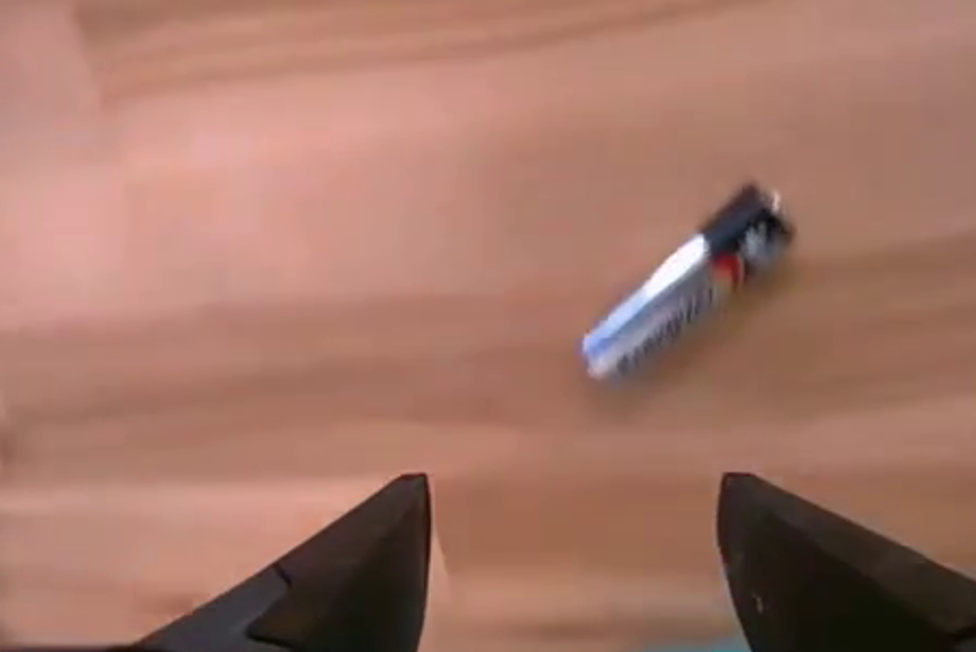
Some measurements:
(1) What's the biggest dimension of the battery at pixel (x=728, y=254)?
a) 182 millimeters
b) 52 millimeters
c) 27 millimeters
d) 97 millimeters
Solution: b) 52 millimeters
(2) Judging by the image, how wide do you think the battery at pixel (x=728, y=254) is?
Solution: 14 millimeters
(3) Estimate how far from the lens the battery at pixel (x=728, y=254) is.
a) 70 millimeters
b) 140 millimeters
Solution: b) 140 millimeters
